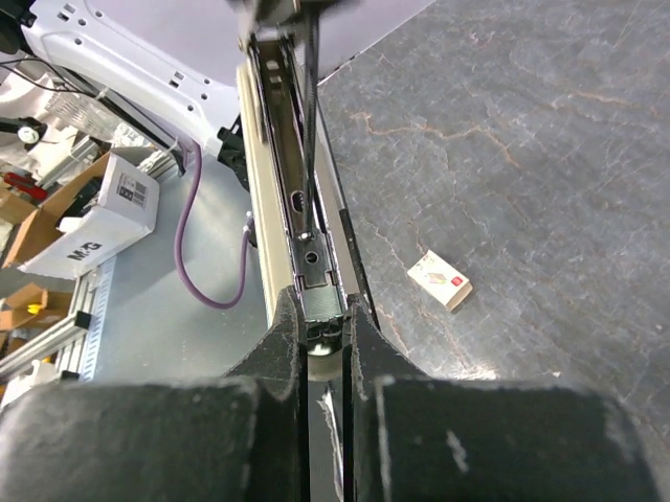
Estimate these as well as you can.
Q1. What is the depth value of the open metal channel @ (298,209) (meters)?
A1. 0.14 m

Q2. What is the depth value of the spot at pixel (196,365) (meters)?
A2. 0.51 m

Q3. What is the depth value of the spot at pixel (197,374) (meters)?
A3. 0.50 m

